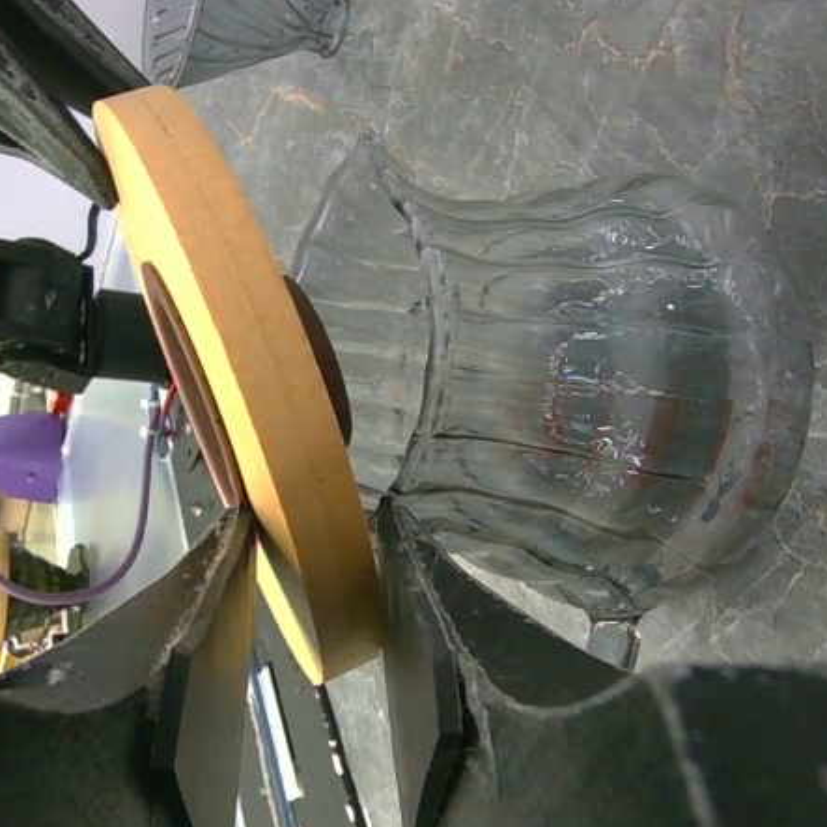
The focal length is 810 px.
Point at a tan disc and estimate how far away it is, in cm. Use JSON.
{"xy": [187, 223], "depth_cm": 11.5}
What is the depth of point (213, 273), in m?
0.114
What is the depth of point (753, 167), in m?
0.192
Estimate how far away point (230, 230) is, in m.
0.116
